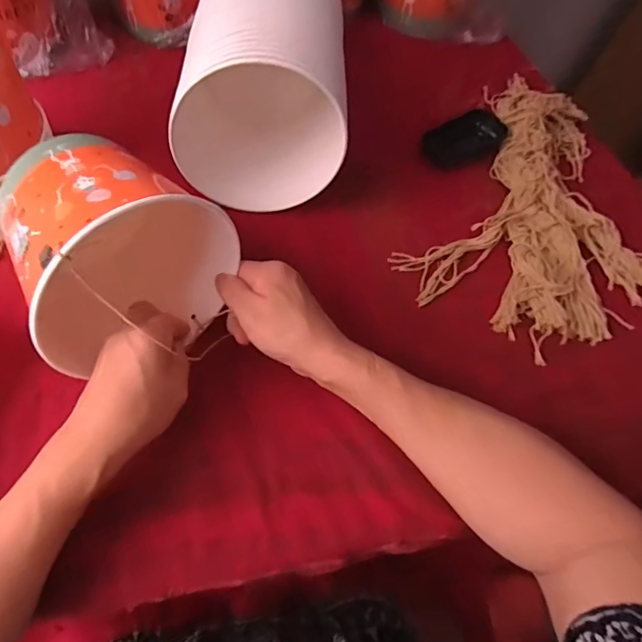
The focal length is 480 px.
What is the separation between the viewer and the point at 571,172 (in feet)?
2.019

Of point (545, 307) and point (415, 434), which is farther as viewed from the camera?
point (545, 307)

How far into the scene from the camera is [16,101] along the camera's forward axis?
1.281ft

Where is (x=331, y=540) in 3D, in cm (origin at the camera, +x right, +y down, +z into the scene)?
(0.4, 16.1, 36.1)

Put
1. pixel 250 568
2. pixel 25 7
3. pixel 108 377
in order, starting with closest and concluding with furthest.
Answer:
pixel 108 377
pixel 250 568
pixel 25 7

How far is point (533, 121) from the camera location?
60.0cm

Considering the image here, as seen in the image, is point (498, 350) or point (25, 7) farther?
point (25, 7)

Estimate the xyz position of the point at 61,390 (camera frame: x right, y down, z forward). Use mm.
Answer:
(-220, 59, 375)

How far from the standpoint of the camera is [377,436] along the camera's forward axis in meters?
0.381

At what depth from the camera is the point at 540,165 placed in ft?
1.866

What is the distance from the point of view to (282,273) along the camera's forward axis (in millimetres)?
376

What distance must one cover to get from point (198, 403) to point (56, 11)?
0.523 metres

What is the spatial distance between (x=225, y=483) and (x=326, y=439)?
0.084 metres

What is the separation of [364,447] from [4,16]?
0.616 meters

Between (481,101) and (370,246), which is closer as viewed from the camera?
(370,246)

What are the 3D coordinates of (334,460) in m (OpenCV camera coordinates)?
(0.006, 0.106, 0.374)

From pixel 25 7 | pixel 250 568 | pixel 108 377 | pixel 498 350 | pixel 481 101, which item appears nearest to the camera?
pixel 108 377

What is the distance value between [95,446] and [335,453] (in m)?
0.178

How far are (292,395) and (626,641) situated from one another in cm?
22.9

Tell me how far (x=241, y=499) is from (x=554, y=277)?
1.220 feet

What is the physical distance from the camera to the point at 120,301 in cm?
37.4

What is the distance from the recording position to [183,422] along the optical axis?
0.359 meters

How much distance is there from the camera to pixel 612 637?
0.276 meters
